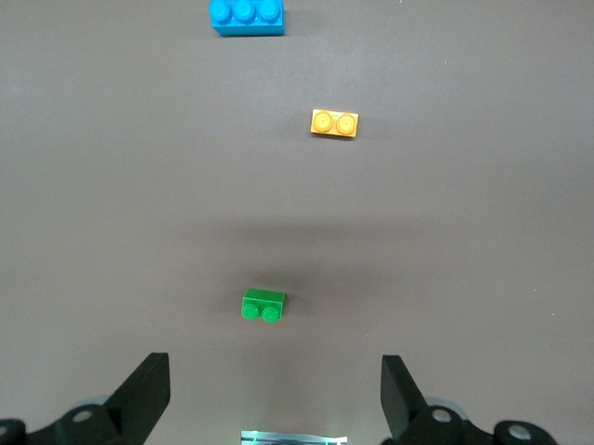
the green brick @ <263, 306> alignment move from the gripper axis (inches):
left by 1.9 / down by 3.8
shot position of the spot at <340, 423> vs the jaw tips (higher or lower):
lower
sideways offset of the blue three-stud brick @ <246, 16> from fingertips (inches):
left by 2.3
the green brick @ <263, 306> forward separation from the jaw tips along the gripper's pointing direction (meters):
0.387
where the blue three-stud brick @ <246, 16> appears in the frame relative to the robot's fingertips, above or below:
above
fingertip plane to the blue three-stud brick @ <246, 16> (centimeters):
31.9
